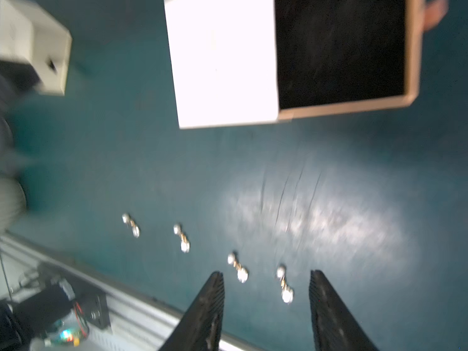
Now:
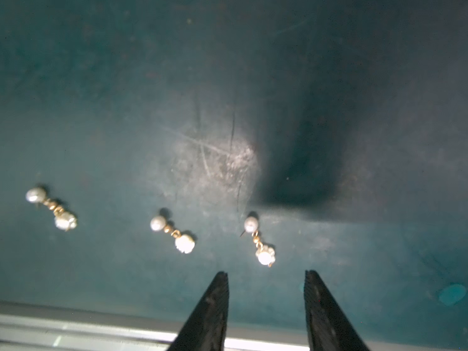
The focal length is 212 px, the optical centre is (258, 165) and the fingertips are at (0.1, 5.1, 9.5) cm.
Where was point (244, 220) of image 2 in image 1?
[277, 268]
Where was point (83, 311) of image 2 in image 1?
[166, 304]
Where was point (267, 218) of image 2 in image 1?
[291, 270]
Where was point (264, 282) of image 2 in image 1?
[285, 315]
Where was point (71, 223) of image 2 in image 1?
[187, 248]
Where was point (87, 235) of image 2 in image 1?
[192, 257]
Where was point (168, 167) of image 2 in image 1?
[243, 227]
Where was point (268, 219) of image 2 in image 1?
[291, 270]
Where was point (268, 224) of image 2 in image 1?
[291, 274]
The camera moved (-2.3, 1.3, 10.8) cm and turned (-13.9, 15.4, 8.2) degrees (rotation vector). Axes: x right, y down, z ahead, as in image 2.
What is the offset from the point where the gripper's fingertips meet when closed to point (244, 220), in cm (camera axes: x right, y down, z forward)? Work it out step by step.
Match in image 1: (277, 268)
Lens distortion: small, but non-square pixels can throw off triangulation
Estimated depth ≈ 12.5 cm
Right of the camera ≈ -0.8 cm
Down from the camera ≈ 3.0 cm
Offset = (right, down, depth) - fingertips = (-0.8, 3.0, 12.5) - (0.1, 5.1, 9.5) = (-0.9, -2.1, 3.0) cm
Would the fingertips close on that exact spot? no
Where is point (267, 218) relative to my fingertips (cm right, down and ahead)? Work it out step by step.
Match in image 1: (291, 270)
Lens distortion: small, but non-square pixels can throw off triangulation
Estimated depth ≈ 12.3 cm
Right of the camera ≈ 0.6 cm
Down from the camera ≈ 2.9 cm
Offset = (right, down, depth) - fingertips = (0.6, 2.9, 12.3) - (0.1, 5.1, 9.5) = (0.5, -2.2, 2.8) cm
Would the fingertips close on that exact spot? no
